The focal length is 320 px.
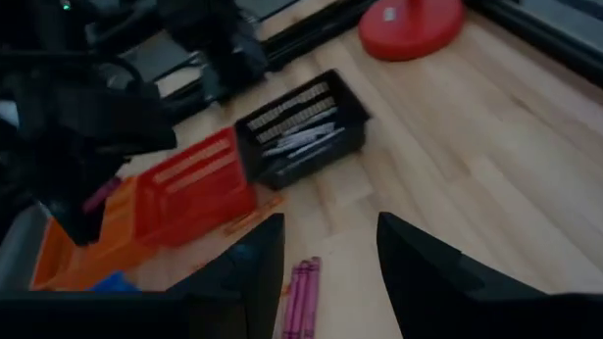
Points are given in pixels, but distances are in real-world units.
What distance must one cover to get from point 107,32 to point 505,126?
3.093 feet

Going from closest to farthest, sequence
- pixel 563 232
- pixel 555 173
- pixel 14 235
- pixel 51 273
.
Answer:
pixel 563 232 < pixel 555 173 < pixel 51 273 < pixel 14 235

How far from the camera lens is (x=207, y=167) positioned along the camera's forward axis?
0.451m

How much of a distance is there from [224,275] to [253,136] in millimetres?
388

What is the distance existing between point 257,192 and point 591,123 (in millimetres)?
364

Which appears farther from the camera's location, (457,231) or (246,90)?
(246,90)

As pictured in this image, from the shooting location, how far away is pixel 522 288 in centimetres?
5.9

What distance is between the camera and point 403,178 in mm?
349

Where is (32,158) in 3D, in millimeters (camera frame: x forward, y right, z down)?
(226, -192, -8)

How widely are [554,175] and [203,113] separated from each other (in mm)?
503

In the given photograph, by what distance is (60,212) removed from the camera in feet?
0.824

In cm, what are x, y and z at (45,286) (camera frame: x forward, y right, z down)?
(39.9, -32.4, 14.8)

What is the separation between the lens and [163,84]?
0.679 m

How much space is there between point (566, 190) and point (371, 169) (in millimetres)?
181

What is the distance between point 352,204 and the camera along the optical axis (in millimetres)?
354

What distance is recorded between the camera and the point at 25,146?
0.223 metres

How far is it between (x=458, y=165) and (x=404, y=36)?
213 mm

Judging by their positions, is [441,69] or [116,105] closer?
[116,105]

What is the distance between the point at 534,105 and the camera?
340 mm

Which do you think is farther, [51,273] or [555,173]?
[51,273]

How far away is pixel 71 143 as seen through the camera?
236mm

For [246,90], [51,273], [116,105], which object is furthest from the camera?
[246,90]

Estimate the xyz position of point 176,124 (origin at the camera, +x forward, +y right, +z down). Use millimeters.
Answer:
(573, -224, -80)
